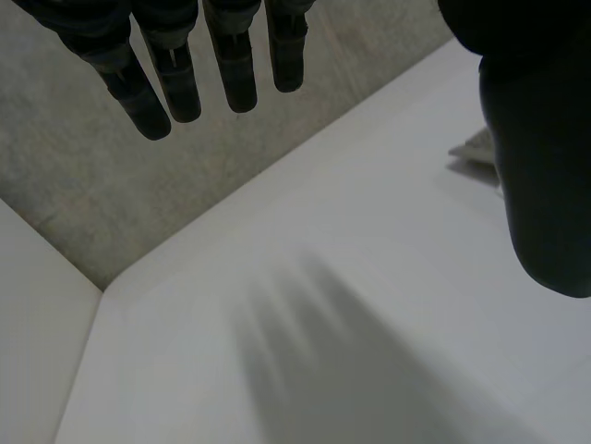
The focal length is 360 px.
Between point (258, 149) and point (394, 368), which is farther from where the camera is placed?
point (258, 149)

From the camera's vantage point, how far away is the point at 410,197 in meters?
0.318

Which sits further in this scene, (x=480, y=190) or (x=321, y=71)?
(x=321, y=71)

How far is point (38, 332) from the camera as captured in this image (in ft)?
1.344

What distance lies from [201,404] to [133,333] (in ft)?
0.625

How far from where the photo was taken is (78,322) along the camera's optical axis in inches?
19.18

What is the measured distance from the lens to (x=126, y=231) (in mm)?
604

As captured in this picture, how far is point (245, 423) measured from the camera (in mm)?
218

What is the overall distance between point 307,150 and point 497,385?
0.489 meters

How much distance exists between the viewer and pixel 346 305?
0.825 feet

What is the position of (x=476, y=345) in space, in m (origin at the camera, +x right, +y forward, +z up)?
(0.090, 0.180, -0.060)

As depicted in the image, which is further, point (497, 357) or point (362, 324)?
point (362, 324)

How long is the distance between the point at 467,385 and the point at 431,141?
0.905ft

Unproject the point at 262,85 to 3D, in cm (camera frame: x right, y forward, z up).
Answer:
(-5.6, 60.3, 23.2)

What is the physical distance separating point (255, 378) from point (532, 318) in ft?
0.550

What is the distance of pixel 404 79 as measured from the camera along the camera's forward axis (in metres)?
0.638

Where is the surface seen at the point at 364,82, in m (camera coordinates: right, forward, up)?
(0.124, 0.658, 0.259)

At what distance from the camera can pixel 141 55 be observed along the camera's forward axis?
53.4 cm

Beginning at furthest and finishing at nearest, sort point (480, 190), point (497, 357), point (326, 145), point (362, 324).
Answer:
point (326, 145)
point (480, 190)
point (362, 324)
point (497, 357)

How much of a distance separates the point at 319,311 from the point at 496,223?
13.3 centimetres

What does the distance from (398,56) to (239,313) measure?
1.877 feet

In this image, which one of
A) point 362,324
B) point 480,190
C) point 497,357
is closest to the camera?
point 497,357

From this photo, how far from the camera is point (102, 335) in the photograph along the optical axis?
1.488 feet
